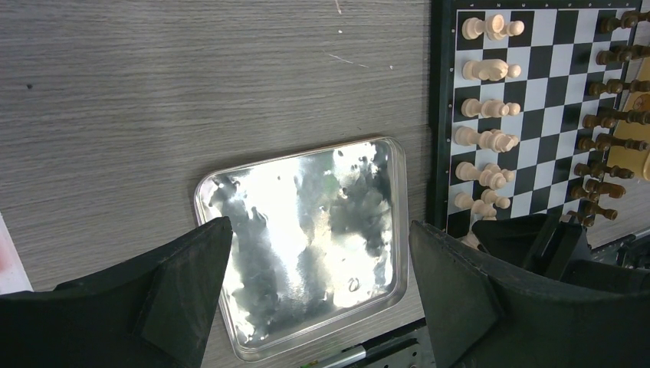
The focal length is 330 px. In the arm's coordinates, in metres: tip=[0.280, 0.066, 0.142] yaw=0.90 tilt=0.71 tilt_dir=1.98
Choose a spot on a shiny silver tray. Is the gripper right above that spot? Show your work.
Shiny silver tray: pixel (312, 203)
Going straight down, the gripper lands at: (260, 169)
Gap right in the image ≈ 0.045 m
Gap up in the image ≈ -0.034 m
Image right, in the arm's axes = (cos(yaw), sin(yaw)) = (cos(0.90), sin(0.90)) = (0.622, 0.783)
Image up, in the arm's axes = (-sin(yaw), cos(yaw)) = (-0.783, 0.622)
Move = gap right · image right + gap up · image up = 0.045 · (0.622, 0.783) + (-0.034) · (-0.783, 0.622) = (0.055, 0.014) m
Target = tip + move = (0.280, 0.066) + (0.055, 0.014) = (0.335, 0.080) m
Distance to move = √(0.055² + 0.014²) = 0.057 m
Lined up (within 0.02 m)? 0.057 ≥ 0.02, so no
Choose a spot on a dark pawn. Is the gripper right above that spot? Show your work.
Dark pawn: pixel (592, 120)
Going straight down, the gripper lands at: (260, 169)
Gap right in the image ≈ 0.381 m
Gap up in the image ≈ 0.030 m
Image right, in the arm's axes = (cos(yaw), sin(yaw)) = (cos(0.90), sin(0.90)) = (0.622, 0.783)
Image up, in the arm's axes = (-sin(yaw), cos(yaw)) = (-0.783, 0.622)
Move = gap right · image right + gap up · image up = 0.381 · (0.622, 0.783) + 0.030 · (-0.783, 0.622) = (0.213, 0.317) m
Target = tip + move = (0.280, 0.066) + (0.213, 0.317) = (0.493, 0.383) m
Distance to move = √(0.213² + 0.317²) = 0.382 m
Lined up (within 0.02 m)? 0.382 ≥ 0.02, so no
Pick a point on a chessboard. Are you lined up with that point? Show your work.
Chessboard: pixel (553, 50)
Going straight down, the gripper lands at: (260, 169)
Gap right in the image ≈ 0.304 m
Gap up in the image ≈ 0.103 m
Image right, in the arm's axes = (cos(yaw), sin(yaw)) = (cos(0.90), sin(0.90)) = (0.622, 0.783)
Image up, in the arm's axes = (-sin(yaw), cos(yaw)) = (-0.783, 0.622)
Move = gap right · image right + gap up · image up = 0.304 · (0.622, 0.783) + 0.103 · (-0.783, 0.622) = (0.108, 0.302) m
Target = tip + move = (0.280, 0.066) + (0.108, 0.302) = (0.388, 0.368) m
Distance to move = √(0.108² + 0.302²) = 0.321 m
Lined up (within 0.02 m)? 0.321 ≥ 0.02, so no
